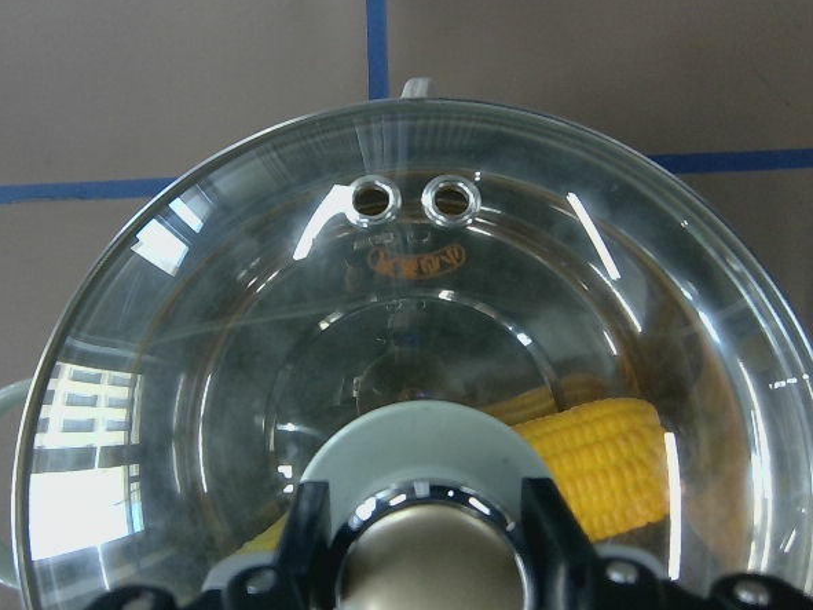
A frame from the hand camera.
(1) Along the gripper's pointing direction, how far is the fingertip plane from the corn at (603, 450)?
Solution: Approx. 6.4 cm.
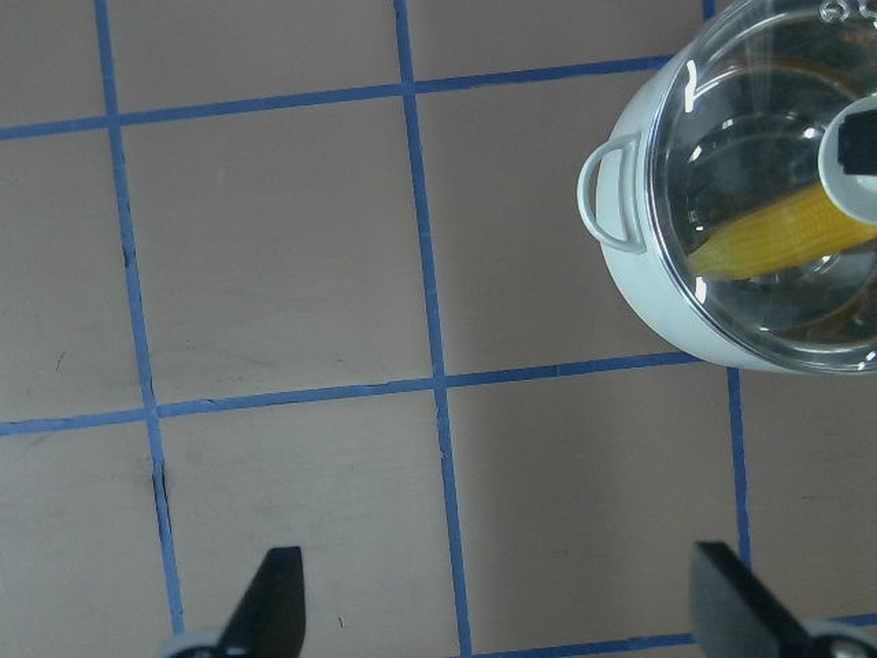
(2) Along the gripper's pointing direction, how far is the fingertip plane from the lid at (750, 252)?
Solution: Approx. 26.4 cm.
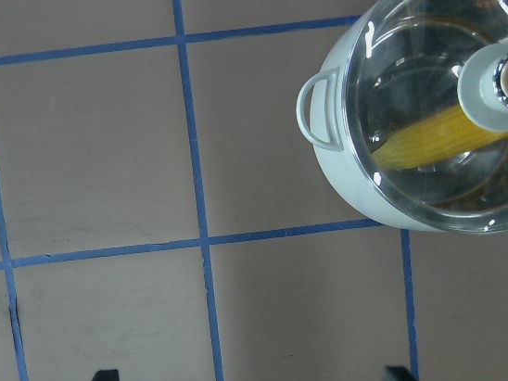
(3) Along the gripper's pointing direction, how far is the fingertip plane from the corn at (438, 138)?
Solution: Approx. 27.0 cm.
